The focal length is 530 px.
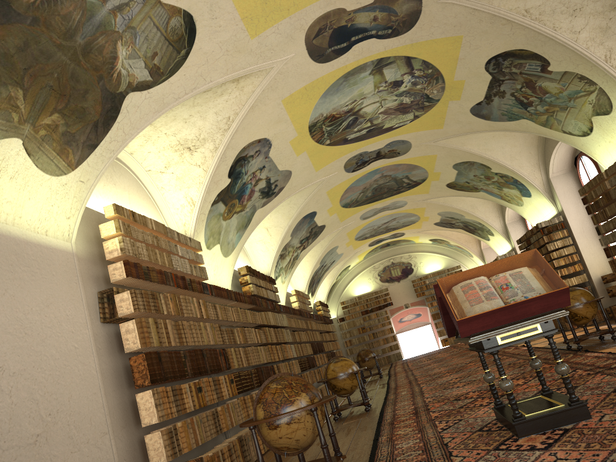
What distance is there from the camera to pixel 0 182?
6.63 meters

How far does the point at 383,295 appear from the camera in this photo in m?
36.1

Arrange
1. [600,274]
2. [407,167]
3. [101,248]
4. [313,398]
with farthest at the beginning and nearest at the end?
1. [407,167]
2. [600,274]
3. [101,248]
4. [313,398]

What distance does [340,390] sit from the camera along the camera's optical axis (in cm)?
1288

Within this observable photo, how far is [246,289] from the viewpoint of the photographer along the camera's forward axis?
637 inches

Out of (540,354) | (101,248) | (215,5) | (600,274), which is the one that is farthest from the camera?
(600,274)

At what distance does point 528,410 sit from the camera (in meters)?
6.26

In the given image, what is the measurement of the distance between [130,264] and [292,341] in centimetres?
1171

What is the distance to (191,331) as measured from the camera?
1019 centimetres

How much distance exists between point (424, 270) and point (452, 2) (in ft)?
90.6

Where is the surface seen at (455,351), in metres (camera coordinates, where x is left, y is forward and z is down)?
(-7.14, 25.77, 5.31)

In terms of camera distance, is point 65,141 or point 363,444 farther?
point 363,444

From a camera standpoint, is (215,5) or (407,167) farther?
(407,167)

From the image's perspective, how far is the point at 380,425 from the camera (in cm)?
985

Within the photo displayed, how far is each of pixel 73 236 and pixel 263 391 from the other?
3873 mm

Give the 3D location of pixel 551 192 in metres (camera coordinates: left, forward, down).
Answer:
(-8.81, 19.27, -1.79)

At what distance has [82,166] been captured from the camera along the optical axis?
8.11 metres

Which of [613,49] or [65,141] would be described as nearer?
[65,141]

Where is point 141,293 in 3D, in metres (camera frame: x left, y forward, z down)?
(2.67, 8.54, 0.83)

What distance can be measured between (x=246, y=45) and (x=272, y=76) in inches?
55.0

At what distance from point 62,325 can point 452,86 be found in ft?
36.5

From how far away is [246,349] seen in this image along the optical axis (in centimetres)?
1331

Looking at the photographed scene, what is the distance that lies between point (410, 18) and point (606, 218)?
742 cm
